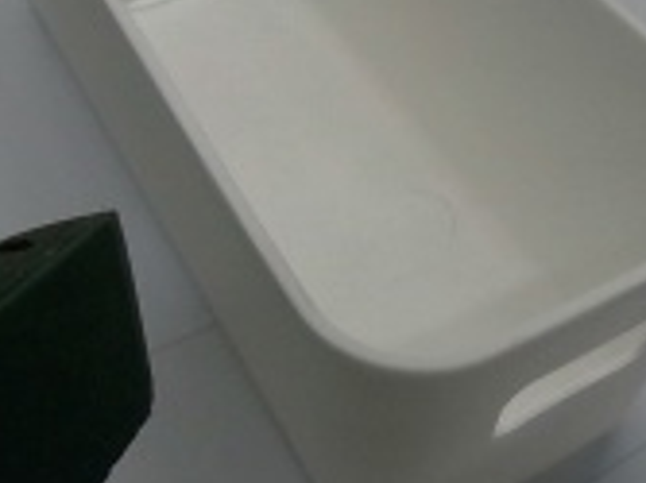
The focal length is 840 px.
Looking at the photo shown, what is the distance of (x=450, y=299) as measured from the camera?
9.58 inches

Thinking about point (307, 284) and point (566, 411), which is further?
point (307, 284)

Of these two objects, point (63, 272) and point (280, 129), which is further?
point (280, 129)

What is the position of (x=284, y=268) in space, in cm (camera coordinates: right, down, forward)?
(-0.5, 0.4, 13.4)

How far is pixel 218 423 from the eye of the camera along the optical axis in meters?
0.223

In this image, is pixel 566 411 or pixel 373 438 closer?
pixel 373 438

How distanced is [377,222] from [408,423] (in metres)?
0.133

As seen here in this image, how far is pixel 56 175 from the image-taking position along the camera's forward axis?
28.1cm

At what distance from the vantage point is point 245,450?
8.58 inches

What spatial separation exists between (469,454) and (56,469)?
0.316ft

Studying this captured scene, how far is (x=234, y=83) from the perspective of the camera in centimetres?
30.6

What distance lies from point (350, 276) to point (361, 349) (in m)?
0.129

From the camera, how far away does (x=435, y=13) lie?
0.817ft

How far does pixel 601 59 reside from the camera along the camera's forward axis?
18.6 cm

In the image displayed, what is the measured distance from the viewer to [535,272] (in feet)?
0.801

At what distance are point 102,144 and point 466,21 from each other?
0.124 m

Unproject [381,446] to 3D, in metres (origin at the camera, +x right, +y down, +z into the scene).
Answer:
(0.010, 0.036, 0.145)

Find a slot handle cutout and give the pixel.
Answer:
(578, 376)
